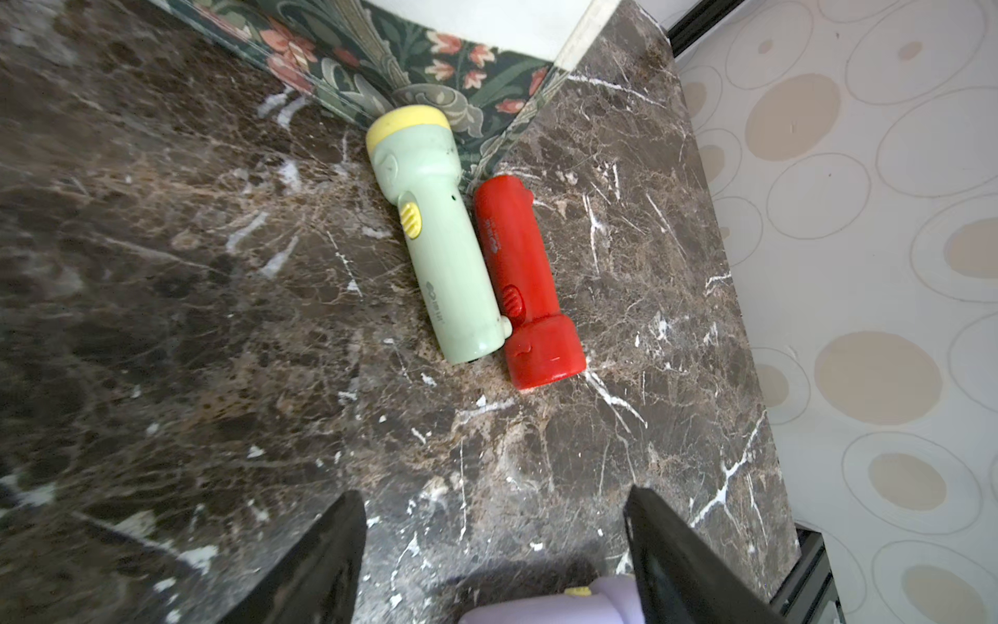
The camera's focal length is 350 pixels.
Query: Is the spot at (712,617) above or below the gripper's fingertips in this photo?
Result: below
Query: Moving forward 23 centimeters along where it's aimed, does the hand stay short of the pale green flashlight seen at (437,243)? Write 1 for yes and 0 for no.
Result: 0
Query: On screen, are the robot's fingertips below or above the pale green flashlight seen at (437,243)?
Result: below
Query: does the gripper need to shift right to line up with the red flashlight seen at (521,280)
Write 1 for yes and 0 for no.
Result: 1
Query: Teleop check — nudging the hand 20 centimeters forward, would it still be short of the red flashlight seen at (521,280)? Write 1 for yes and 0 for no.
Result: 0
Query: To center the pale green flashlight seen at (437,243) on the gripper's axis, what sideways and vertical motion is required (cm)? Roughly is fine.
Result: left: 3, up: 4
